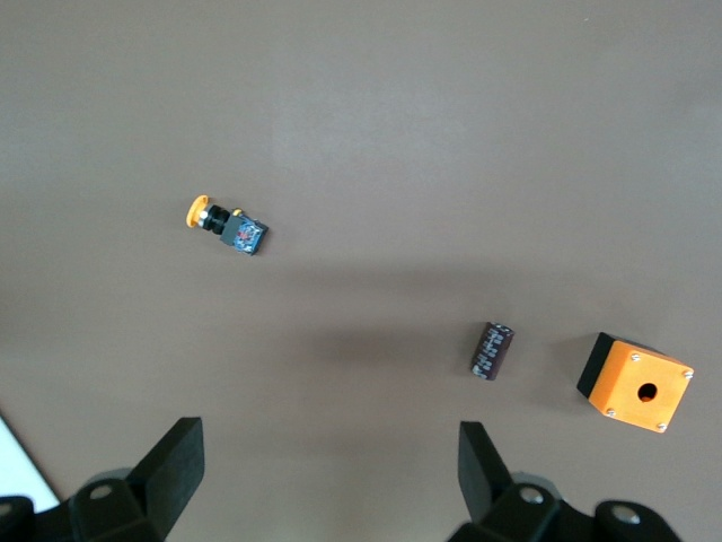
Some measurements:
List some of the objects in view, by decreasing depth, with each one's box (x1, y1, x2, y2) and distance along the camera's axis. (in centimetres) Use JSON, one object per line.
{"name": "black cylindrical capacitor", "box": [472, 322, 514, 381], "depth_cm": 49.0}
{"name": "yellow push button switch", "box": [578, 333, 694, 432], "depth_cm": 45.5}

